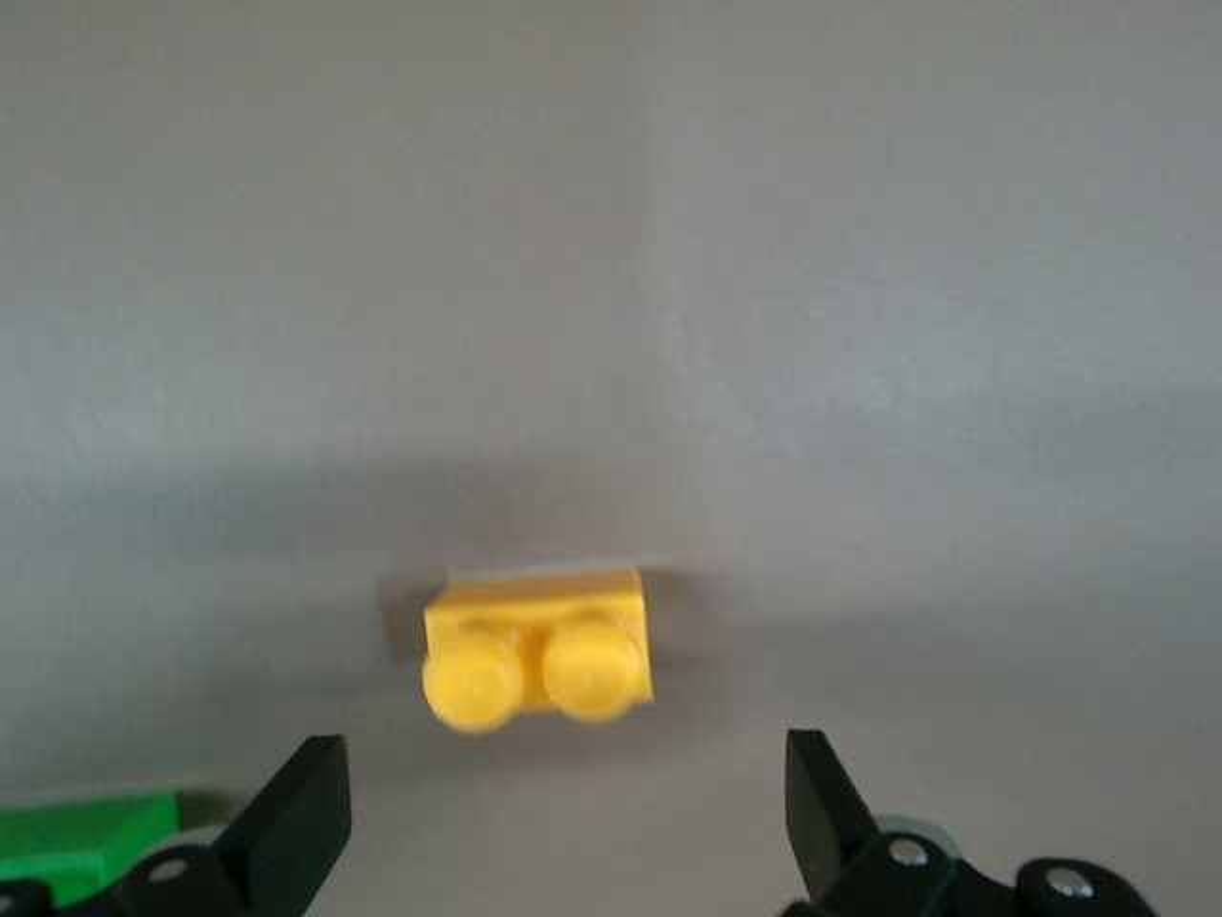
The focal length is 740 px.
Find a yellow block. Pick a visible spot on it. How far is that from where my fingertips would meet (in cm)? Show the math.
Where the fingertips would meet: at (570, 746), depth ~ 16.4 cm
Yellow block: at (558, 640), depth ~ 20.4 cm
Ahead = object depth - fingertip depth = 20.4 - 16.4 = 4.0 cm
Right of the fingertips ~ -0.6 cm
Down from the fingertips ~ -1.4 cm
Straight-line distance = sqrt(ahead**2 + right**2 + down**2) = sqrt(4.0**2 + (-0.6)**2 + (-1.4)**2) = 4.3 cm
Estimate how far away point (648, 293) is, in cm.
24.3
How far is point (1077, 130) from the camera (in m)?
0.247
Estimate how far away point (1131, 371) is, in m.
0.252
